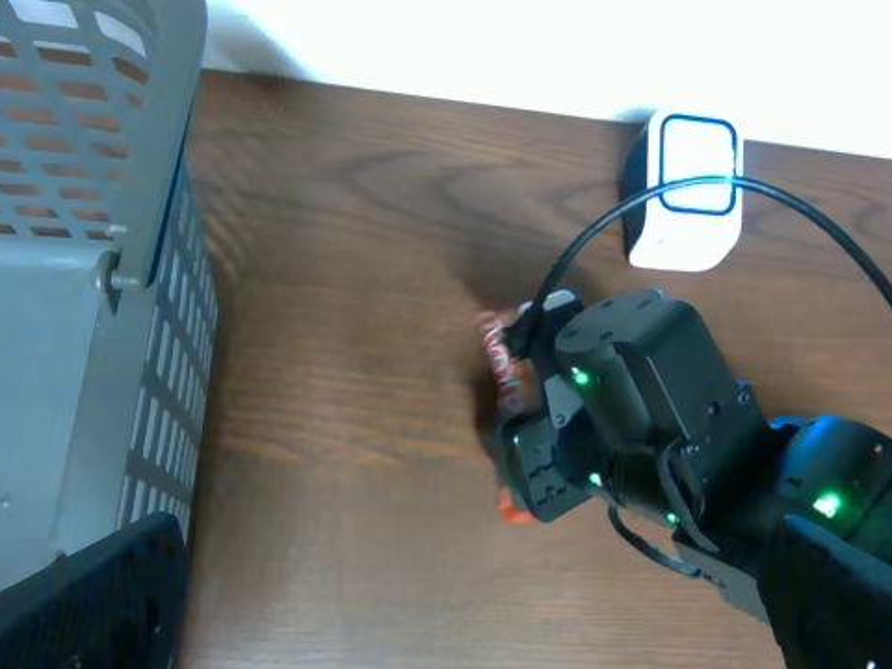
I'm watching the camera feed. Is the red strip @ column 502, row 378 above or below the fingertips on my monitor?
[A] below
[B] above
B

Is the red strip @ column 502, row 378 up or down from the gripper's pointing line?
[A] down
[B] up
A

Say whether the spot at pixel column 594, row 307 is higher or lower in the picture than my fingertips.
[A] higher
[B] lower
A

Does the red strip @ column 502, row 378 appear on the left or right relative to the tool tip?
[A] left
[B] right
B

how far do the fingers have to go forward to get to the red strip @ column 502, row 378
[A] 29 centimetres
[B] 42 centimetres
A

